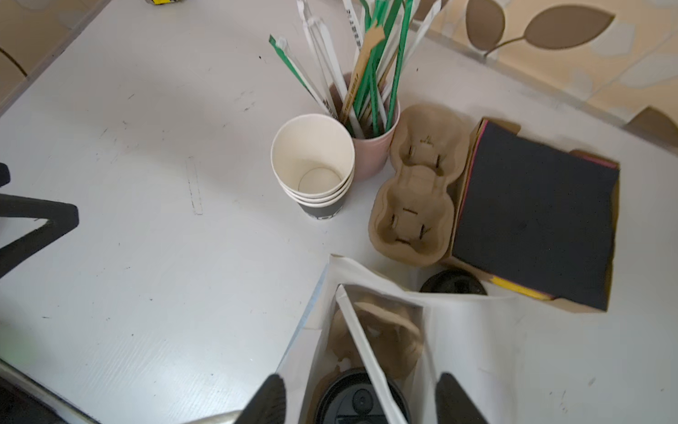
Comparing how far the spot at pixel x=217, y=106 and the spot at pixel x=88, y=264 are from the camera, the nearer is the spot at pixel x=88, y=264.
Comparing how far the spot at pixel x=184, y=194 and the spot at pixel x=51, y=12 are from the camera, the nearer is the spot at pixel x=184, y=194.
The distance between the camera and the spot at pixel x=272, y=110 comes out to 51.4 cm.
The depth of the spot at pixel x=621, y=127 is 50.8 cm.
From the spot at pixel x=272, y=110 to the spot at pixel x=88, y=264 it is 33.2 cm.
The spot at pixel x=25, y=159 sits 48.7 cm from the camera.
